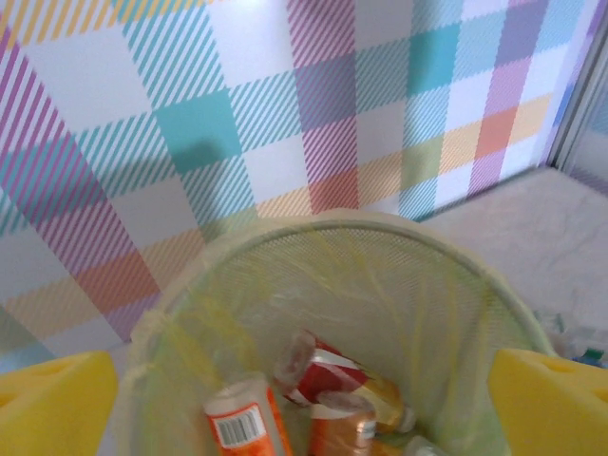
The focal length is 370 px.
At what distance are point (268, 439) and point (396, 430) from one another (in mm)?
206

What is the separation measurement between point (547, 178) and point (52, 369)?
917 millimetres

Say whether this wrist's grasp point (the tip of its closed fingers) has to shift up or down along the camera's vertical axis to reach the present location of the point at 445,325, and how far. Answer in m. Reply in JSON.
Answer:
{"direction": "down", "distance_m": 0.047}

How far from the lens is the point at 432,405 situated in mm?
392

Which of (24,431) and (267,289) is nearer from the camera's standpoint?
(24,431)

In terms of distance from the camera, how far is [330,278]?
35.5 centimetres

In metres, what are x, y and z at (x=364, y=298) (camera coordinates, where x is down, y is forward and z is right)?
(0.068, 0.364, 0.064)

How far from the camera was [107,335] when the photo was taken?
0.571 meters

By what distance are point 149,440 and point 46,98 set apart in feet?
1.099

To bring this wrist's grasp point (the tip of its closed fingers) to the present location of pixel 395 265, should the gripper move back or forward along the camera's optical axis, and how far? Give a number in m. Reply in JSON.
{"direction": "forward", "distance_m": 0.232}

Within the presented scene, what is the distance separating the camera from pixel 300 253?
0.333 metres

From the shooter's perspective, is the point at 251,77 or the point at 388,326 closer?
the point at 388,326

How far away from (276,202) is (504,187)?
507 mm

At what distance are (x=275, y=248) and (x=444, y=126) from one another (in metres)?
0.447

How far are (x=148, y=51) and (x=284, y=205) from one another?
0.914ft

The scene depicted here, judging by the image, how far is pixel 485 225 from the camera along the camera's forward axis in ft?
2.288

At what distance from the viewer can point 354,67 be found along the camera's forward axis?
493 mm

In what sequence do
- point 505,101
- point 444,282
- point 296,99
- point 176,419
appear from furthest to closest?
1. point 505,101
2. point 296,99
3. point 444,282
4. point 176,419

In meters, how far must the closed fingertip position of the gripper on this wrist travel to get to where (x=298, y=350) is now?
0.315

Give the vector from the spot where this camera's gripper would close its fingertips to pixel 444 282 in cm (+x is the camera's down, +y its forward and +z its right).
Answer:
(0.8, 20.8, 11.7)

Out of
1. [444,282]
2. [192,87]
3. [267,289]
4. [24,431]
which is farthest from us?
[192,87]

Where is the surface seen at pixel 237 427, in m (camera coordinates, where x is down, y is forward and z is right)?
(0.157, 0.293, -0.048)

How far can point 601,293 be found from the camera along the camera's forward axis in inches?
22.17

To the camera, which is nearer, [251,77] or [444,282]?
[444,282]

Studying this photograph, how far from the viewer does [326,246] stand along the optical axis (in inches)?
13.05

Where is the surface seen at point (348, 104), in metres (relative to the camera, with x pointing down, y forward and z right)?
(-0.175, 0.522, 0.069)

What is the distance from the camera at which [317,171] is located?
568 millimetres
